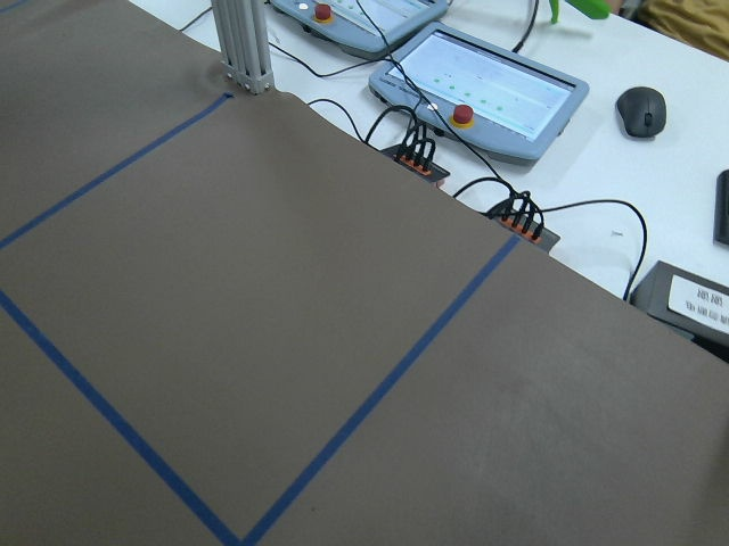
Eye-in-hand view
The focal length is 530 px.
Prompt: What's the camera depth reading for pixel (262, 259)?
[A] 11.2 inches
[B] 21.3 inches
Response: [B] 21.3 inches

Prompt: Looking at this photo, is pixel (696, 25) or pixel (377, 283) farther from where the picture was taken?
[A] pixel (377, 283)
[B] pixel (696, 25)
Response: [B] pixel (696, 25)

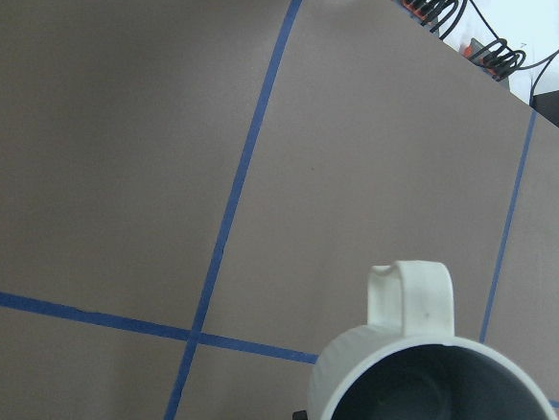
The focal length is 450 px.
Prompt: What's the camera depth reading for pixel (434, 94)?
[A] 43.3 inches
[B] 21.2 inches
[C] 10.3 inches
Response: [B] 21.2 inches

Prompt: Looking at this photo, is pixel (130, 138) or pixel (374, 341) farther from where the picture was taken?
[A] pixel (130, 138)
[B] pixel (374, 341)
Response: [A] pixel (130, 138)

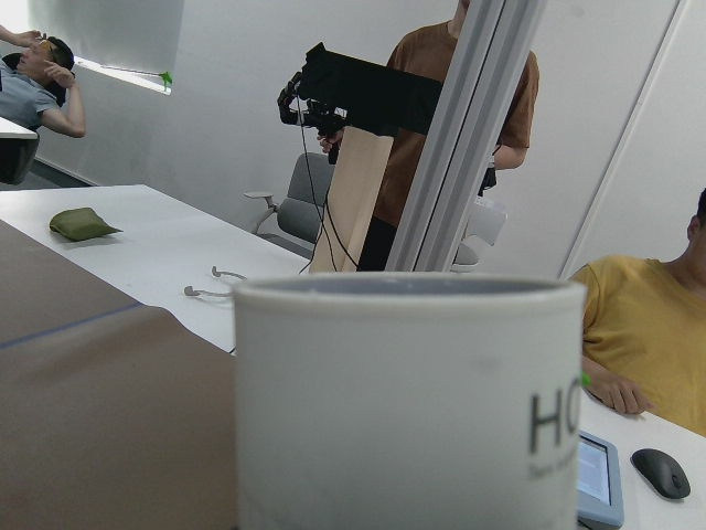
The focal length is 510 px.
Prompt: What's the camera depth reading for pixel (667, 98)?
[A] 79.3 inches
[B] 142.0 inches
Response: [A] 79.3 inches

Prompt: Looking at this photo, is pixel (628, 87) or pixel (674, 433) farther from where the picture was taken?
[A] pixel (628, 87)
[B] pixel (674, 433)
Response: [A] pixel (628, 87)

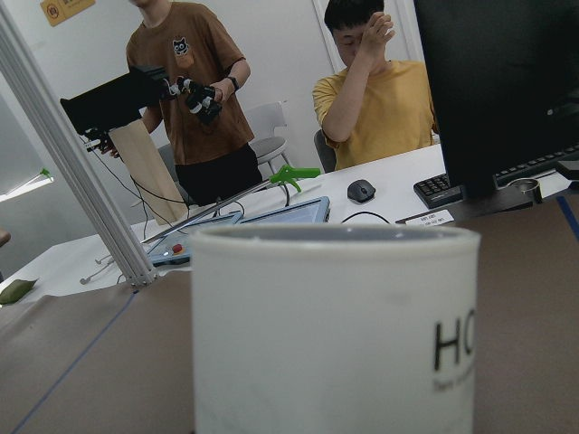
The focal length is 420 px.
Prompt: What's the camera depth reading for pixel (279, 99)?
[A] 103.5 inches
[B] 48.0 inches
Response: [A] 103.5 inches

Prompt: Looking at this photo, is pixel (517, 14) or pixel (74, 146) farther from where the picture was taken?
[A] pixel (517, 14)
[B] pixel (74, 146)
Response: [B] pixel (74, 146)

